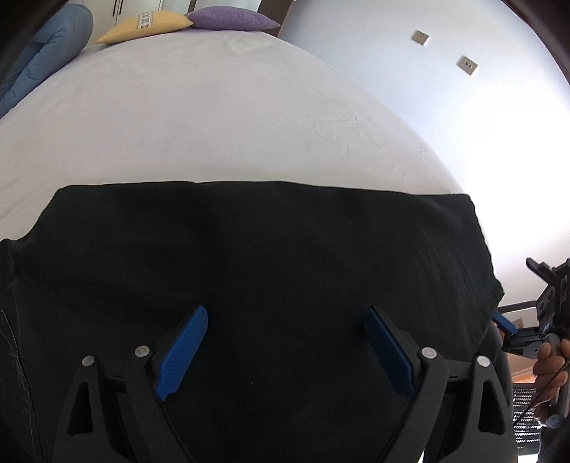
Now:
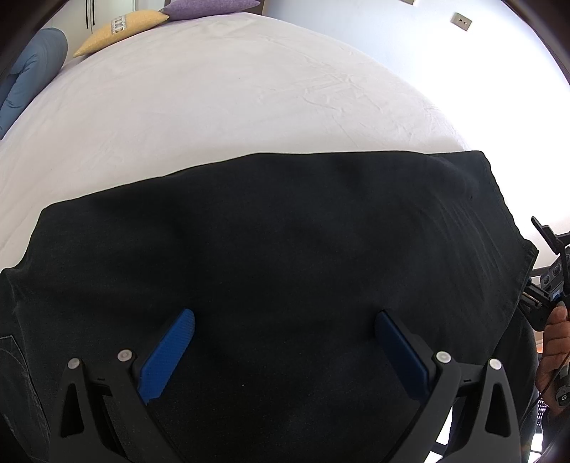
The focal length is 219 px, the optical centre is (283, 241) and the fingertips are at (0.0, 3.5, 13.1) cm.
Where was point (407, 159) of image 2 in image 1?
[400, 198]
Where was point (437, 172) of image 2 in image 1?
[425, 211]
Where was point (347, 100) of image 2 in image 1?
[352, 138]
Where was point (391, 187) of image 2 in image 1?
[383, 223]
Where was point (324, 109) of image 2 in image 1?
[332, 144]
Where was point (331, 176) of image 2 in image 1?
[337, 205]
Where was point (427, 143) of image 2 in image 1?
[418, 184]
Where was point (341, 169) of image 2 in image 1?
[345, 201]
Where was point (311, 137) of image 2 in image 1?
[319, 170]
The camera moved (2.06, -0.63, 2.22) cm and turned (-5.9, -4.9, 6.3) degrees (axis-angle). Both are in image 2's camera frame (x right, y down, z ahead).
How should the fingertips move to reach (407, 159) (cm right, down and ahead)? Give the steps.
Match in image 1: (400, 198)
Lens distortion: too large to triangulate
Depth by eye ≈ 16.0 cm
Right of the camera ≈ 10.8 cm
Down from the camera ≈ -7.2 cm
Offset = (right, down, depth) − fingertips = (10.8, -7.2, 16.0) − (0.0, 3.5, 13.1) = (10.8, -10.7, 2.9) cm
Between the fingers? no
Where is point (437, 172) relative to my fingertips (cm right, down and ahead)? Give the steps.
Match in image 1: (425, 211)
Lens distortion: too large to triangulate
Depth by eye ≈ 15.9 cm
Right of the camera ≈ 14.3 cm
Down from the camera ≈ -6.5 cm
Offset = (right, down, depth) − fingertips = (14.3, -6.5, 15.9) − (0.0, 3.5, 13.1) = (14.3, -10.0, 2.8) cm
Between the fingers? no
